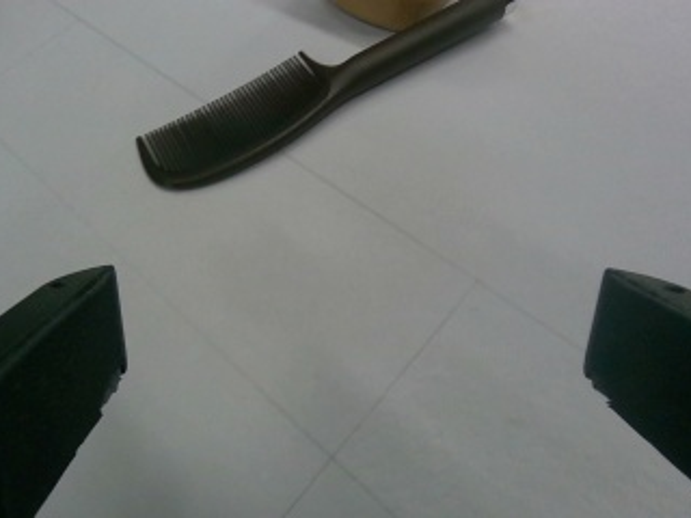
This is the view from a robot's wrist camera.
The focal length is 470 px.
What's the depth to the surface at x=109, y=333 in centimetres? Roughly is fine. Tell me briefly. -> The distance from the camera to the surface at x=109, y=333 is 8 centimeters.
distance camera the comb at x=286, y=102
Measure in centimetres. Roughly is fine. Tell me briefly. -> The z-distance from the camera to the comb at x=286, y=102 is 25 centimeters.
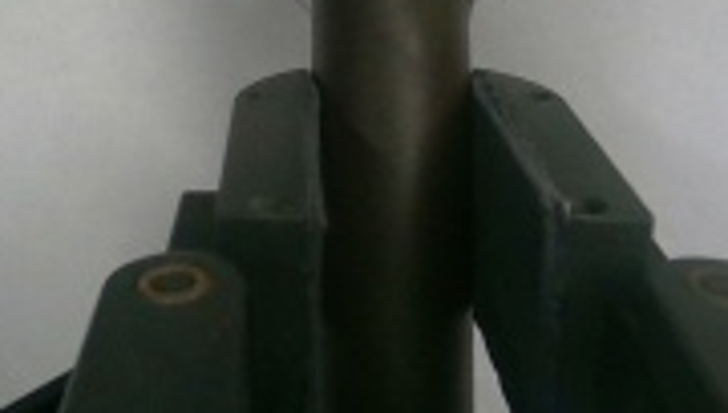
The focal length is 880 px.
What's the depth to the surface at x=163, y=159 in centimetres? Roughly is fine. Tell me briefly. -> The distance from the camera to the surface at x=163, y=159 is 15 centimeters.
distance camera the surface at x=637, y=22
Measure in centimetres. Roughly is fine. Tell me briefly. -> The z-distance from the camera to the surface at x=637, y=22 is 16 centimeters.
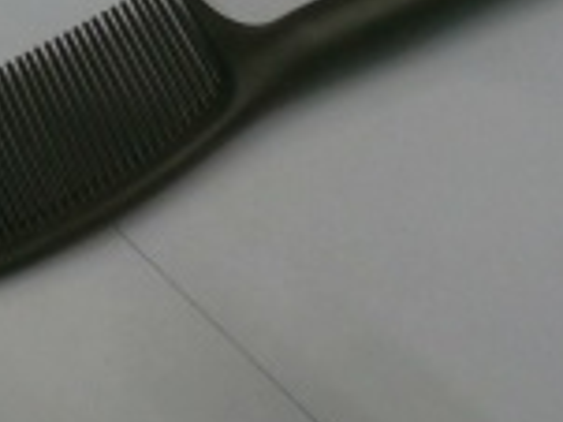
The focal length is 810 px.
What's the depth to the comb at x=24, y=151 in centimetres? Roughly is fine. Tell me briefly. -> The distance from the camera to the comb at x=24, y=151 is 18 centimeters.
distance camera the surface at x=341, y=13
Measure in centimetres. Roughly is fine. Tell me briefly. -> The z-distance from the camera to the surface at x=341, y=13 is 19 centimeters.
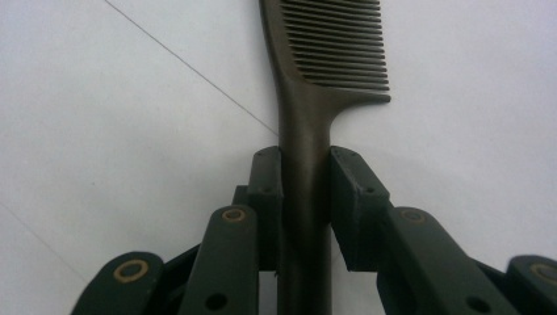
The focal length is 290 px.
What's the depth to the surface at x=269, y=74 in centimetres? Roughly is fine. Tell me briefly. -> The distance from the camera to the surface at x=269, y=74 is 12 centimeters.
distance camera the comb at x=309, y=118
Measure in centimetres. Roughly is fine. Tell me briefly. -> The z-distance from the camera to the comb at x=309, y=118 is 9 centimeters.
